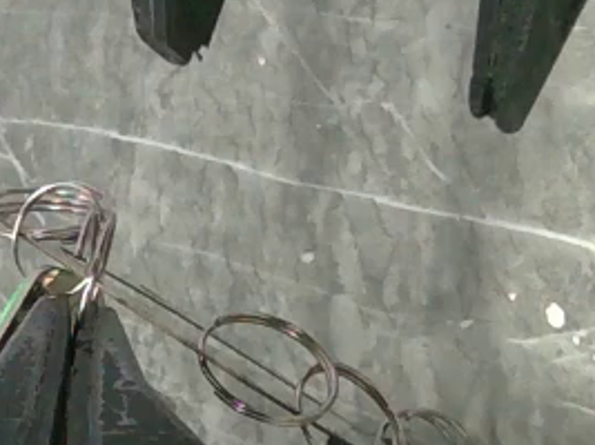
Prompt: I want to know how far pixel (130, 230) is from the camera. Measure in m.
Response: 0.429

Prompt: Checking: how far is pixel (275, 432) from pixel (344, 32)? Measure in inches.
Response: 6.6

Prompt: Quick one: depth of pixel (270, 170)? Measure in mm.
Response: 404

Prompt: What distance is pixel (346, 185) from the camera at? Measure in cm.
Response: 38.4

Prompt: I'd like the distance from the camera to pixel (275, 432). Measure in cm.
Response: 35.8

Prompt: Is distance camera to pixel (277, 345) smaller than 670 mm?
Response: Yes

